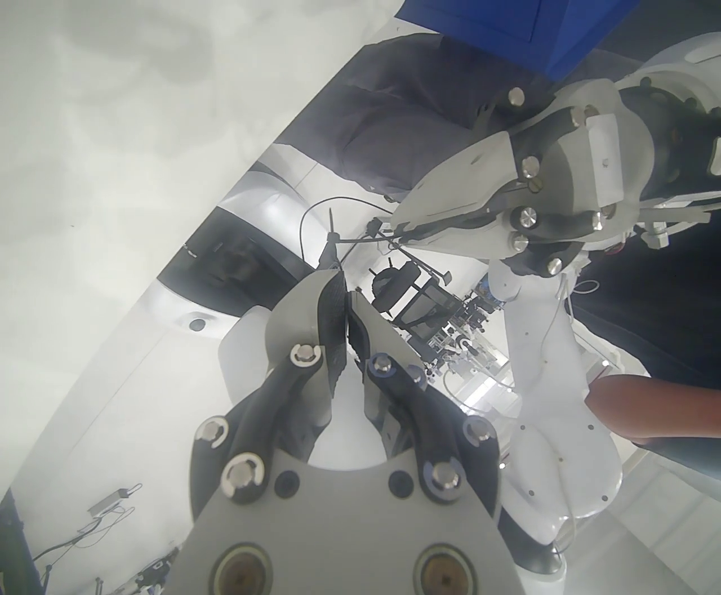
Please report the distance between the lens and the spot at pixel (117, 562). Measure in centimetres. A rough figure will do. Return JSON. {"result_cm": 246}
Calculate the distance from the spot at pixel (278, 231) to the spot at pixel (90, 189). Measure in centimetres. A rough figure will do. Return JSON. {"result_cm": 65}
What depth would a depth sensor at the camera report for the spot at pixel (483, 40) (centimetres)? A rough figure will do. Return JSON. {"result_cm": 33}
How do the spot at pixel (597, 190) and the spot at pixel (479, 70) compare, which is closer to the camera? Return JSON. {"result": "spot at pixel (597, 190)"}
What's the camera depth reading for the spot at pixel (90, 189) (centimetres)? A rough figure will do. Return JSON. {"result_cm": 21}
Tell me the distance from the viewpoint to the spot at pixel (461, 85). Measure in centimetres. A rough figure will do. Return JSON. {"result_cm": 54}
